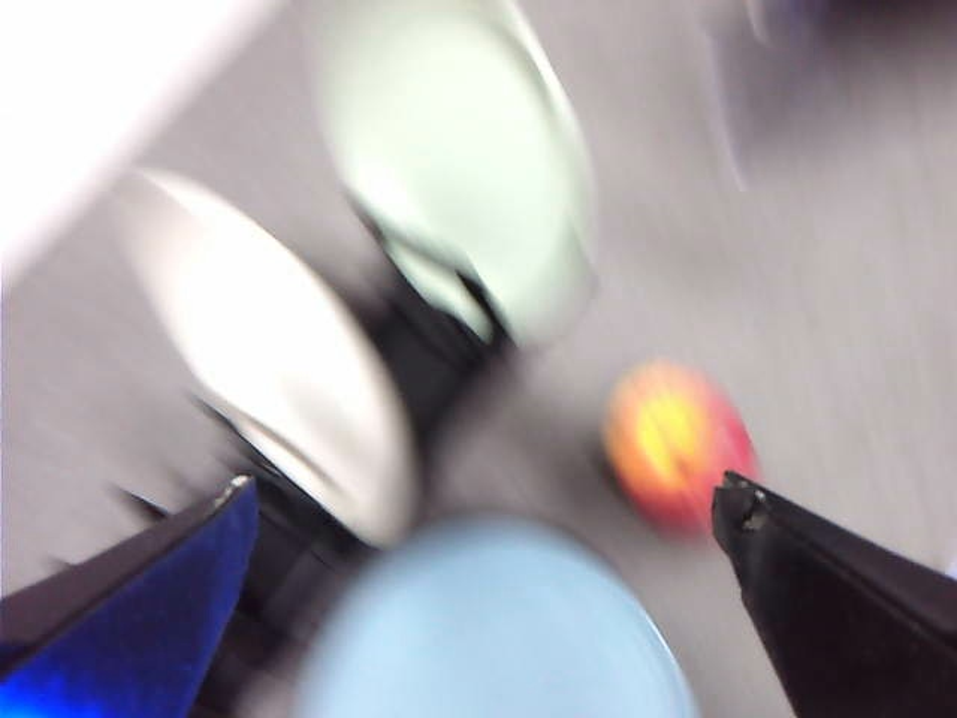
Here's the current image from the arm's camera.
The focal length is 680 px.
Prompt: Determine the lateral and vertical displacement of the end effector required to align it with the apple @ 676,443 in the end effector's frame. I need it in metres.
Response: Shift 0.092 m right and 0.084 m down.

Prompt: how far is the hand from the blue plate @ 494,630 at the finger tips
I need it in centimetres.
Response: 27.6 cm away.

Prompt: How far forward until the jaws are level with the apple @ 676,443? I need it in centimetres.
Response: Looks like 18.5 cm.

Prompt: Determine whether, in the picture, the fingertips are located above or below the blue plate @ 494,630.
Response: The fingertips appear above the blue plate @ 494,630 in the picture.

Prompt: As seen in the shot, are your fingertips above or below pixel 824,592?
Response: In the shot, the fingertips are above pixel 824,592.

